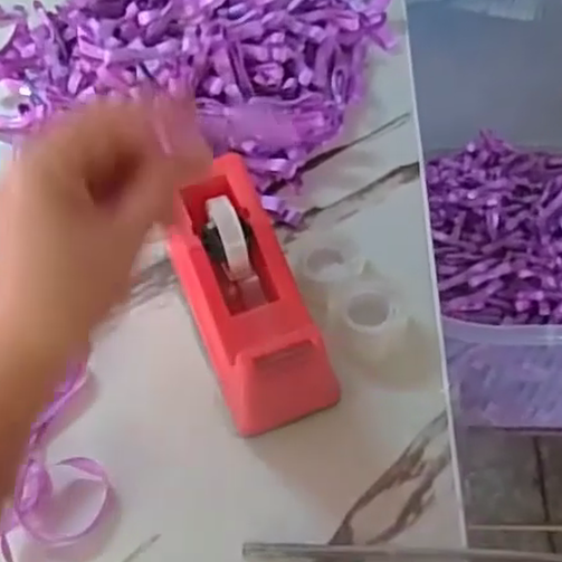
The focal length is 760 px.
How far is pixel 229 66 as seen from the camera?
0.546m

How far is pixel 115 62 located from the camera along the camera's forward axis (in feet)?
1.756

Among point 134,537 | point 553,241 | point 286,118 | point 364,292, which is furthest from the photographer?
point 553,241

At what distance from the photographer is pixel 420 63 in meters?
1.782

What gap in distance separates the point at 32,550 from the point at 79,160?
21.9 cm

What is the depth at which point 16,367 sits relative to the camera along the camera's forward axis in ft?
0.869

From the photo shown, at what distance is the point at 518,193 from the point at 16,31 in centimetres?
65.0

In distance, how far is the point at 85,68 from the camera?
0.561 m

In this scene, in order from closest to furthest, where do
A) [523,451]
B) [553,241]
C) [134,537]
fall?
[134,537], [553,241], [523,451]

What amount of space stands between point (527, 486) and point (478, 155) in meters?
0.507

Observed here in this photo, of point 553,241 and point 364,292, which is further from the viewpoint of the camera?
point 553,241

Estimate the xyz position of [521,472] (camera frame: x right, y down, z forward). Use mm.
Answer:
(366, 292, 1180)

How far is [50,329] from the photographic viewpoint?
0.274 m

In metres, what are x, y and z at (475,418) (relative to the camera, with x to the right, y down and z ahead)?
(0.208, 0.148, 0.827)

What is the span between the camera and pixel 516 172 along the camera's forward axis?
1029 millimetres

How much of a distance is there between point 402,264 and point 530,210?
1.800ft

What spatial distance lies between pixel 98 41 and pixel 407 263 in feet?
0.912

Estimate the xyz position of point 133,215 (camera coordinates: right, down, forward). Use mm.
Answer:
(-58, -26, 296)

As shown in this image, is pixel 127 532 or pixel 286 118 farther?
pixel 286 118

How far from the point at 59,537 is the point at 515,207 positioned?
0.751 metres

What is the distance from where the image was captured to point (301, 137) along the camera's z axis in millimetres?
534

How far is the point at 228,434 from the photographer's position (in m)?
0.424

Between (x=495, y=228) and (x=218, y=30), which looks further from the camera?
(x=495, y=228)
